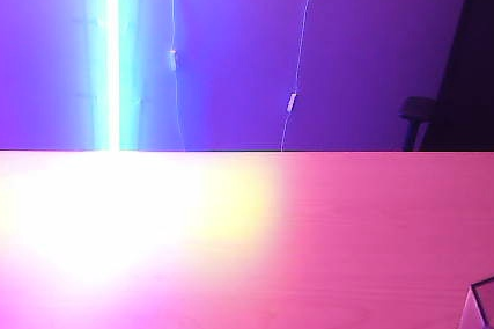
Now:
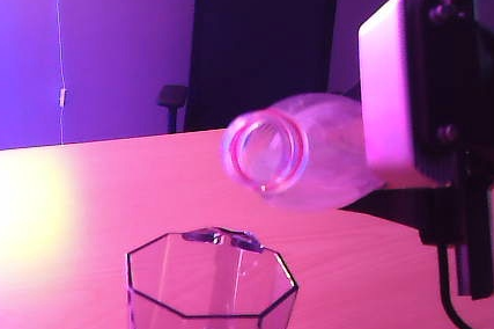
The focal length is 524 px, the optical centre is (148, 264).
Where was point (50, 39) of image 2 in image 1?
[291, 44]
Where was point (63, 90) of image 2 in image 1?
[293, 95]
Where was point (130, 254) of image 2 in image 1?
[473, 284]
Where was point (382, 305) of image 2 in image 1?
out of view
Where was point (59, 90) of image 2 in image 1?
[290, 95]
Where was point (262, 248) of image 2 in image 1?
out of view
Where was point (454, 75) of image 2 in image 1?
out of view
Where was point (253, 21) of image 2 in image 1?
out of view
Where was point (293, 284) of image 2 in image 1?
out of view
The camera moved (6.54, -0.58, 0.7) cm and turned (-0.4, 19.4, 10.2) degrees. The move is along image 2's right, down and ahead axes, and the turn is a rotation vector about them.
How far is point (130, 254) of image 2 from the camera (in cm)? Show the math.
In image 1: (473, 284)
Lens distortion: small
Corrected for the turn = (473, 284) rotated by (0.4, -19.4, -10.2) degrees = (262, 242)
Disparity in x = 262 − 130 = 132 px
Pixels from centre = 262 − 148 = 114 px
Depth = (focal length × move right − pixels from centre × move ahead) / disparity = (524 × 6.54 − 114 × 0.7) / 132 = (3426.96 − 79.8) / 132 = 3347.16 / 132 = 25.4 cm
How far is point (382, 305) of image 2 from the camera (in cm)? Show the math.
In image 1: out of view, so can't triangulate
Depth by eye ≈ 41.1 cm
